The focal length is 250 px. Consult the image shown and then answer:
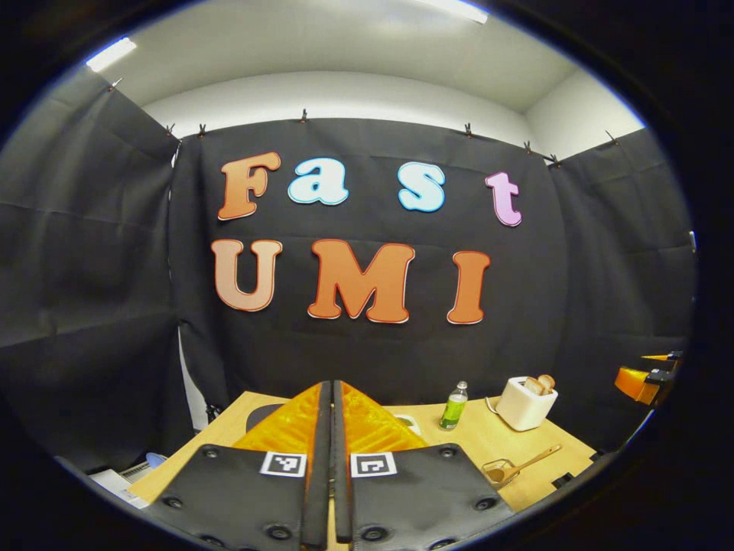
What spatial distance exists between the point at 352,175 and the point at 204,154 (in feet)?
2.46

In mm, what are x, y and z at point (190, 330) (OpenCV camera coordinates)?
(-794, 288, 878)

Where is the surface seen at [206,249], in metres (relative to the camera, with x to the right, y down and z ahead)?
(-0.699, -0.137, 0.899)

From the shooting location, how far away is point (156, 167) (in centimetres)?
70.6

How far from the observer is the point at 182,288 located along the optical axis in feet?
2.84

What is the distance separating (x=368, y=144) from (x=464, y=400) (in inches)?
45.21

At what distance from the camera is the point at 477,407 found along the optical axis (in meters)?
0.78

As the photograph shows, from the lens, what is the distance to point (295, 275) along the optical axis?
0.88 meters

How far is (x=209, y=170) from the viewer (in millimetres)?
859

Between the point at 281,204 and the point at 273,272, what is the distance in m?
0.31

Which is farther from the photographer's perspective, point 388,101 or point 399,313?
point 388,101

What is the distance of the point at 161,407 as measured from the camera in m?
0.66

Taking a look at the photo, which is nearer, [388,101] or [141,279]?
[141,279]

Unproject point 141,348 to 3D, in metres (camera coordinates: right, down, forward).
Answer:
(-0.855, 0.326, 0.599)

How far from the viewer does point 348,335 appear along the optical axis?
87.4 centimetres

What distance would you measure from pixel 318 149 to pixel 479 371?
126.9 centimetres

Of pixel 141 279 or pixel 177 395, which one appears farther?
pixel 177 395

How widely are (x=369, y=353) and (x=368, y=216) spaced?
1.912 feet

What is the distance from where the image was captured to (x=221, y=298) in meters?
0.87

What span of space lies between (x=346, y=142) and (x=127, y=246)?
1029mm

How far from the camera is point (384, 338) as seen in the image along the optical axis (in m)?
0.88
